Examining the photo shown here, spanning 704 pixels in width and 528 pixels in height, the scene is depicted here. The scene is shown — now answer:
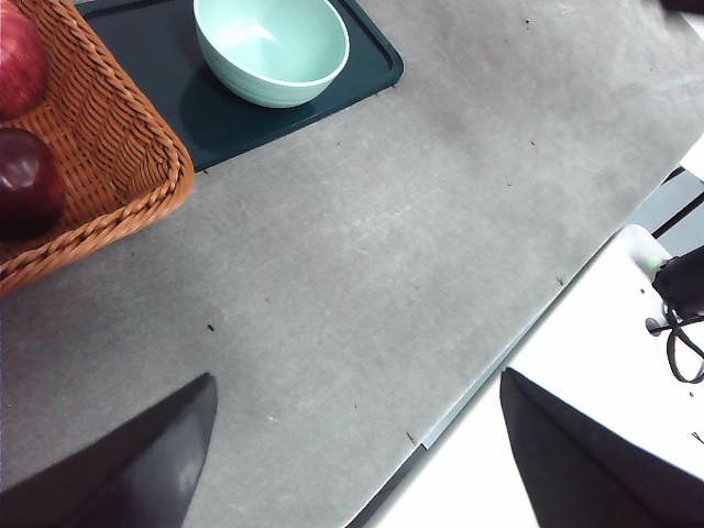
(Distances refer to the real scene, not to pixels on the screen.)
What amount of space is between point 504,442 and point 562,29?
0.546 m

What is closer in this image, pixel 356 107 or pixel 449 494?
pixel 449 494

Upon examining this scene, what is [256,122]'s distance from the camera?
1.361 feet

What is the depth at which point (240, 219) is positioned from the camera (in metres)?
0.378

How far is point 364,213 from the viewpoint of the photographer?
422mm

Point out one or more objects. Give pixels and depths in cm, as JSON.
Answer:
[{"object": "plum", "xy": [28, 182], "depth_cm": 27.2}]

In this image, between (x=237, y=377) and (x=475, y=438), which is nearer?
(x=237, y=377)

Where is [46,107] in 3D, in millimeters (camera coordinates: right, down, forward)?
(-214, -108, 342)

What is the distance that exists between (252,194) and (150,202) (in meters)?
0.106

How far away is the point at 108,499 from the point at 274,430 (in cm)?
25.9

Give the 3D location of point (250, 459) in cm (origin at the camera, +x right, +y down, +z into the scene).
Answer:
(-6.9, 12.2, 31.5)

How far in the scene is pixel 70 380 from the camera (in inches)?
11.67

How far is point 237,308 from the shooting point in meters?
0.349

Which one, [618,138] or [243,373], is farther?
[618,138]

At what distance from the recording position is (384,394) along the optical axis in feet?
1.195

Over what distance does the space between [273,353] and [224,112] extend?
0.202 meters

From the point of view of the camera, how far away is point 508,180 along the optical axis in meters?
0.504

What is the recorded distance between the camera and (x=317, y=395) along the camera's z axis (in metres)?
0.346
